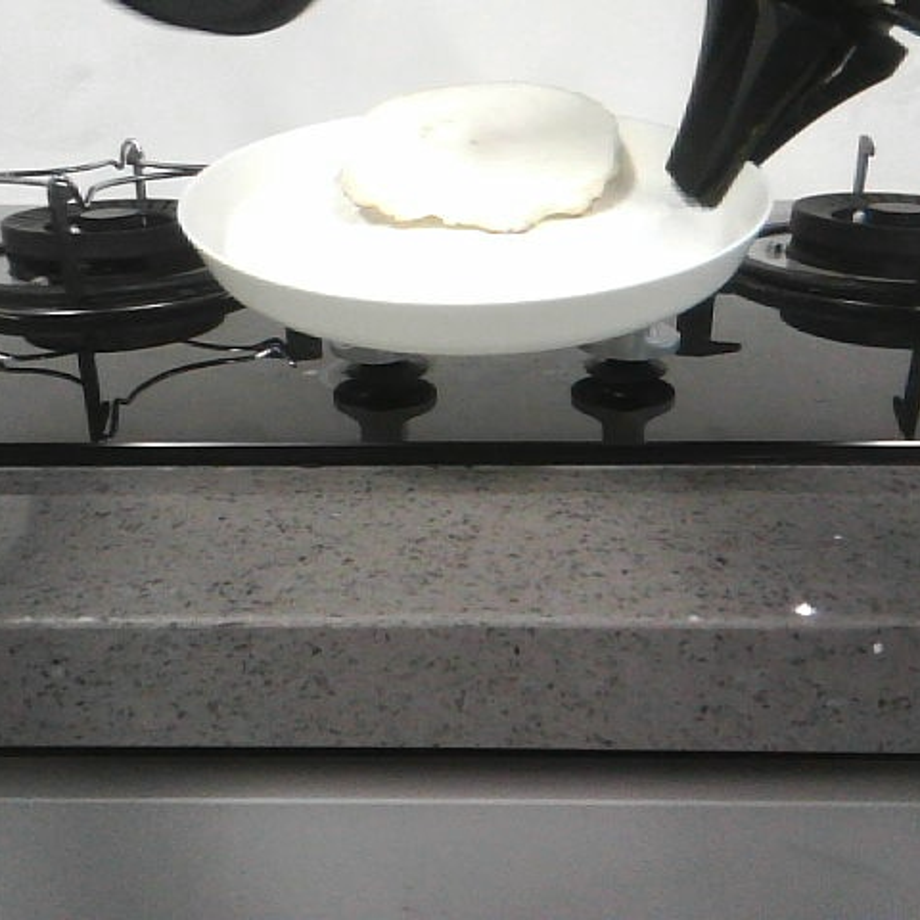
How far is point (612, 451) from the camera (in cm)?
30.8
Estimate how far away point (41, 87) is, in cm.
76.0
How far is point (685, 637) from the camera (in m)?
0.231
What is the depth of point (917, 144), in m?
0.762
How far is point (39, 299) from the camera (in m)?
0.453
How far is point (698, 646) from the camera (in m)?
0.232
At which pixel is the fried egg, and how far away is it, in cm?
(460, 158), 32.8 cm
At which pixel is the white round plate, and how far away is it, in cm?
(267, 209), 33.9 cm
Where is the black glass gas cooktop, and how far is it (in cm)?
(779, 403), 48.6 cm
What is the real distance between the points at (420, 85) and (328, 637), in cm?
62.0
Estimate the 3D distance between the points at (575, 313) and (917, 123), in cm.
66.0
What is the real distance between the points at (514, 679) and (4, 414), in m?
0.778
